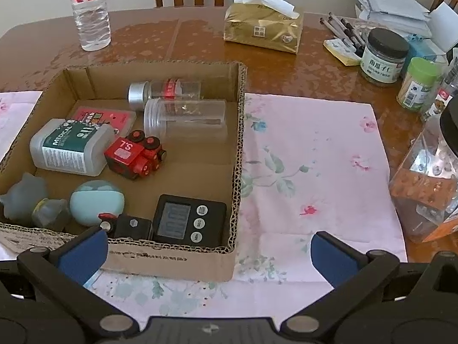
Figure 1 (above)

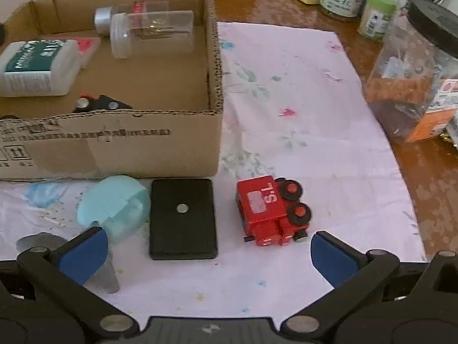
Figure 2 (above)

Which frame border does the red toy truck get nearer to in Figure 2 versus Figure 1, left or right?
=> Right
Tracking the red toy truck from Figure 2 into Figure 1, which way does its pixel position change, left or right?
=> Left
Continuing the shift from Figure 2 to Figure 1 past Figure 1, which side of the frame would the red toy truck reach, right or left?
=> Left
